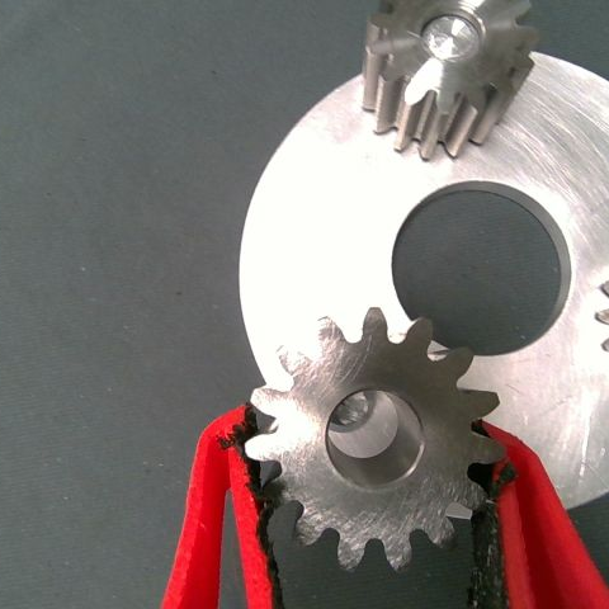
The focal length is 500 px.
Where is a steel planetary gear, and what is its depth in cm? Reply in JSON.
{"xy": [372, 440], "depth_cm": 8.5}
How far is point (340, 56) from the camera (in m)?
0.152
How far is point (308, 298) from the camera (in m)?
0.137
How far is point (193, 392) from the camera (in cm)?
13.9
